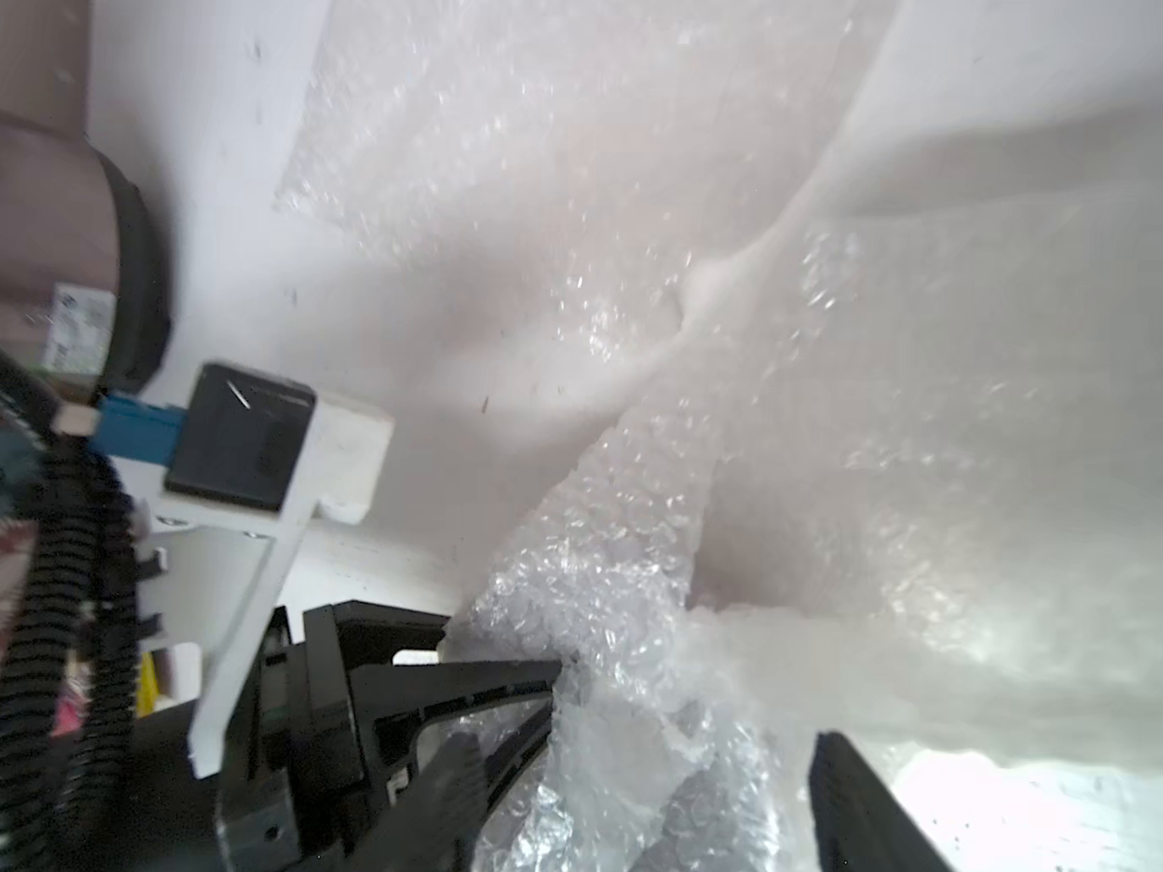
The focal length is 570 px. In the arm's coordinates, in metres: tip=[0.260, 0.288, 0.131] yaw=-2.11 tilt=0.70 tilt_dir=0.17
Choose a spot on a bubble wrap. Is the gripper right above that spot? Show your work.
Bubble wrap: at (578, 102)
Spot straight below the gripper: (809, 611)
Gap right in the image ≈ -0.095 m
Gap up in the image ≈ 0.192 m
Image right, in the arm's axes = (cos(yaw), sin(yaw)) = (cos(-2.11), sin(-2.11)) = (-0.513, -0.858)
Image up, in the arm's axes = (-sin(yaw), cos(yaw)) = (0.858, -0.513)
Move = gap right × image right + gap up × image up = -0.095 × (-0.513, -0.858) + 0.192 × (0.858, -0.513) = (0.213, -0.017) m
New position = tip + move = (0.260, 0.288) + (0.213, -0.017) = (0.473, 0.271) m
Length of the move = √(0.213² + (-0.017)²) = 0.214 m
Lined up (within 0.02 m)? 0.214 ≥ 0.02, so no
